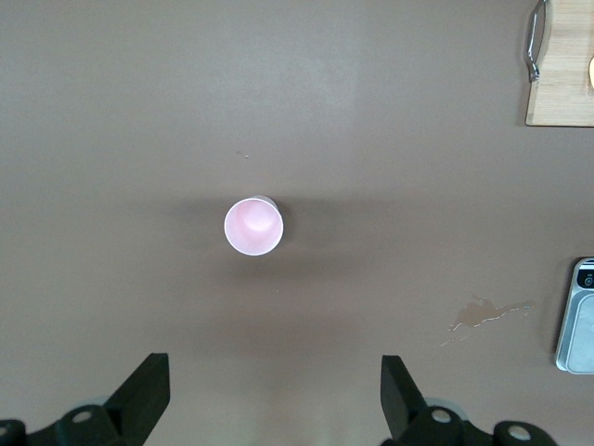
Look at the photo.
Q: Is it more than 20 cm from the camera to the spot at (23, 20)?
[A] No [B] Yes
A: [B] Yes
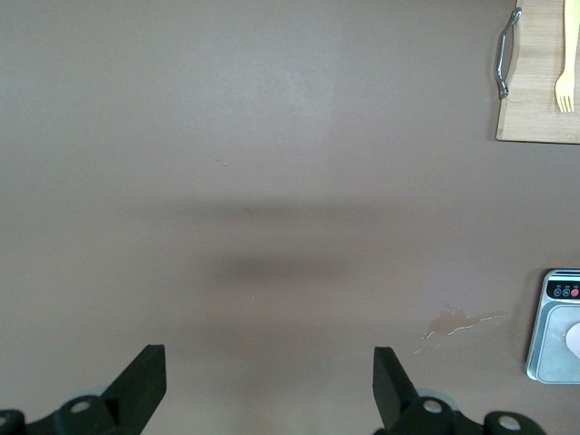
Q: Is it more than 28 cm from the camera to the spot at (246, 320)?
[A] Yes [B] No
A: [A] Yes
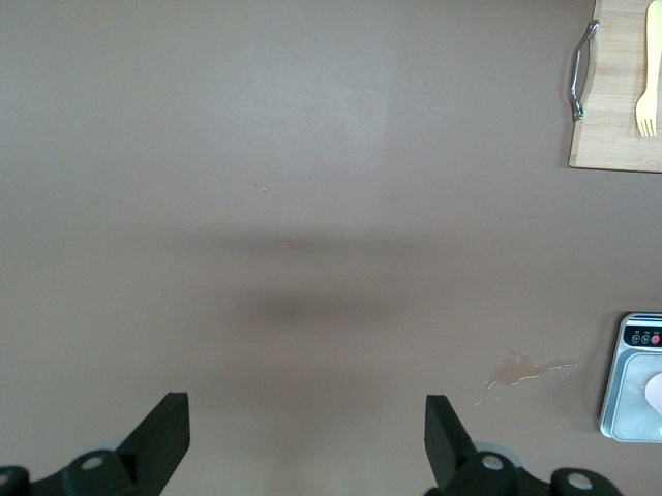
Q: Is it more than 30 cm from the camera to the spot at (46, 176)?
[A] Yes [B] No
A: [A] Yes
